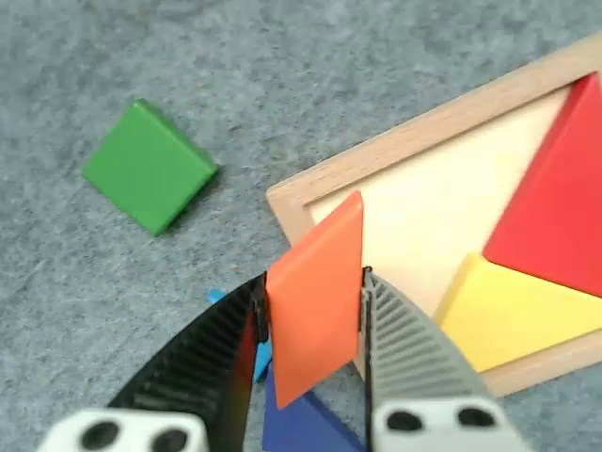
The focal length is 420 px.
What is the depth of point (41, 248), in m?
0.172
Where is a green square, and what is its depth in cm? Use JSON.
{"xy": [149, 167], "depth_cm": 14.9}
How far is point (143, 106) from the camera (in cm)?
14.3
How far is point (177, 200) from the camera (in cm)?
15.3
